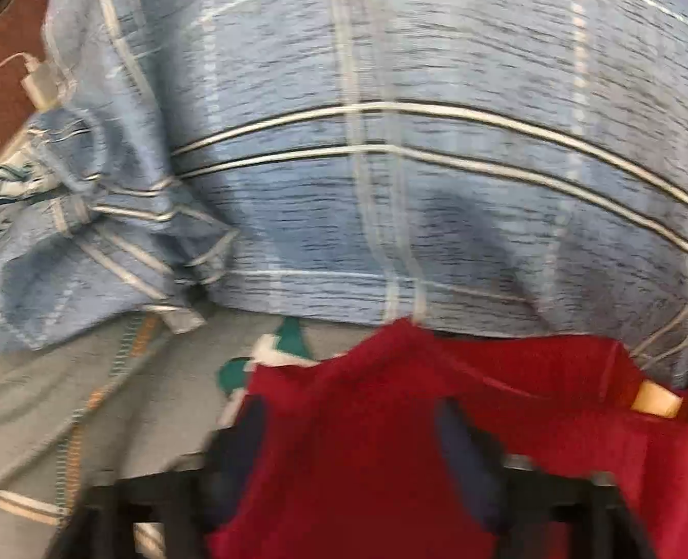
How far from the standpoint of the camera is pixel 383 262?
0.468 ft

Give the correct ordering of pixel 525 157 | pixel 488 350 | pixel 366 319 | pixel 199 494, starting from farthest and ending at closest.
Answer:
pixel 366 319 → pixel 488 350 → pixel 525 157 → pixel 199 494

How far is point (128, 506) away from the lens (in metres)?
0.048

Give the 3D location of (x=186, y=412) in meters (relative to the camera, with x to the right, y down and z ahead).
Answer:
(-0.096, 0.077, 0.161)

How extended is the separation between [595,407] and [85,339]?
270 millimetres

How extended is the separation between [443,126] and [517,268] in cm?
5.9

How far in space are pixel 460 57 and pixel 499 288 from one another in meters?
0.090

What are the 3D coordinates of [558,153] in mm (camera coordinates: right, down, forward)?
(65, -41, 76)

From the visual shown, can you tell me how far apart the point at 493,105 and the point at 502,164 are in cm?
1.9

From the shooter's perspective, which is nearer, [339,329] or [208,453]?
[208,453]

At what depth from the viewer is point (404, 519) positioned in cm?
8.3

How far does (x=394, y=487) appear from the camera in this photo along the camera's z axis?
92mm

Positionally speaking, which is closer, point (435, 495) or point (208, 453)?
point (208, 453)

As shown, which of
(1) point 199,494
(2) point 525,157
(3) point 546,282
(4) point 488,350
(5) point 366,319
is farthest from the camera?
(5) point 366,319

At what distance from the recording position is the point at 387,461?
0.324 feet

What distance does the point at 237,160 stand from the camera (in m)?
0.134

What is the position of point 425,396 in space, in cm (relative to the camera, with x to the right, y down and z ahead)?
(3.5, 4.9, 12.5)

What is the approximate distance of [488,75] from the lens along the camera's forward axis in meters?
0.073

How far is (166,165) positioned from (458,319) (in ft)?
0.531

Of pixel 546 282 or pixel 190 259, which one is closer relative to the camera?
pixel 546 282

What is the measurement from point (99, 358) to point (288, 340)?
0.122 meters

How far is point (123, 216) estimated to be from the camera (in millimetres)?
134

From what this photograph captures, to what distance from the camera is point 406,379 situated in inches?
5.14
